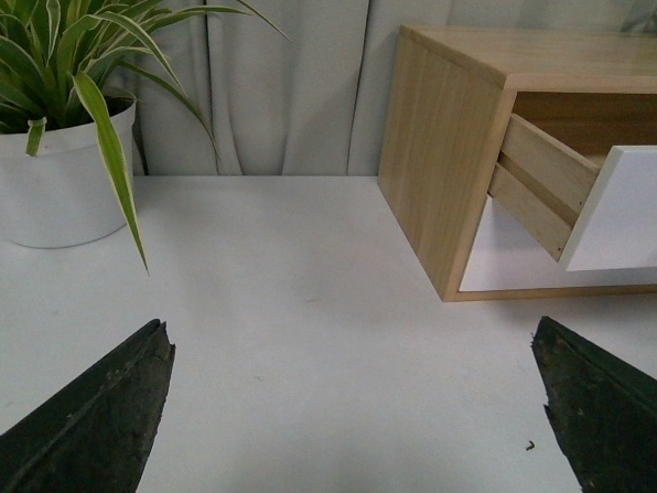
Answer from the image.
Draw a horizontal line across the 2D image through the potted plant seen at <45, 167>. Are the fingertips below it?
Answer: Yes.
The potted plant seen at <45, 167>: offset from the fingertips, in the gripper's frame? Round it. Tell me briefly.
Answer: You'd move 25cm to the left, 7cm down and 31cm forward.
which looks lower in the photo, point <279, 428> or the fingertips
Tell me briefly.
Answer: Point <279, 428> is lower in the photo.
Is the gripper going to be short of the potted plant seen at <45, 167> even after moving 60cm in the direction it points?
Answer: no
